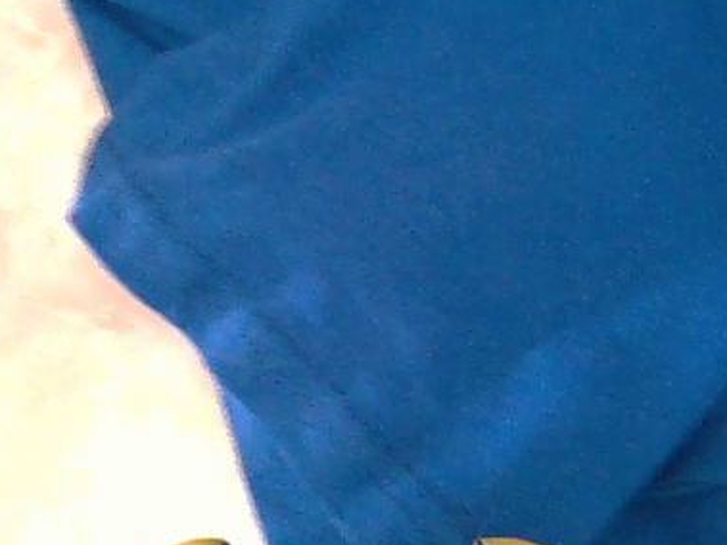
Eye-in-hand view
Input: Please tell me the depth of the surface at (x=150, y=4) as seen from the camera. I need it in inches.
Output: 8.3 inches from the camera.
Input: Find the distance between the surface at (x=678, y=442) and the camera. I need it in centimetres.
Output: 14.9 centimetres or so.
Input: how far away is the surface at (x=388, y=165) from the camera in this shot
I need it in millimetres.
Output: Around 182 millimetres.
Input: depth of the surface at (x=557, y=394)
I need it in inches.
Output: Roughly 6.0 inches from the viewpoint.
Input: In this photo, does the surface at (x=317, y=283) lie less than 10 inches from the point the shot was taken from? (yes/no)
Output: yes
